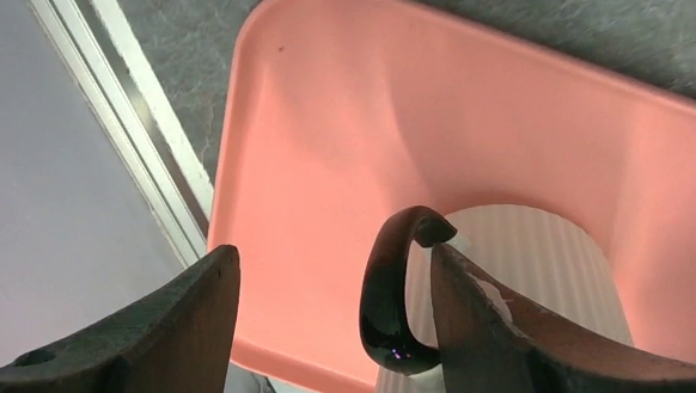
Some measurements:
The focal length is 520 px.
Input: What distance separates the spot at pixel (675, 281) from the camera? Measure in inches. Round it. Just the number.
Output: 8
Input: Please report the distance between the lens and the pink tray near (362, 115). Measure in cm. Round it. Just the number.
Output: 19
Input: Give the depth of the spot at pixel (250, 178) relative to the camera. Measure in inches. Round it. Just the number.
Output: 9
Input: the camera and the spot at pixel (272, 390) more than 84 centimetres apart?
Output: No
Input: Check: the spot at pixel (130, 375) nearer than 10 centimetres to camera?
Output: Yes
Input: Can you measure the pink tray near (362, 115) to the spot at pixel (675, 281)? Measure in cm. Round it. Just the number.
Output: 14
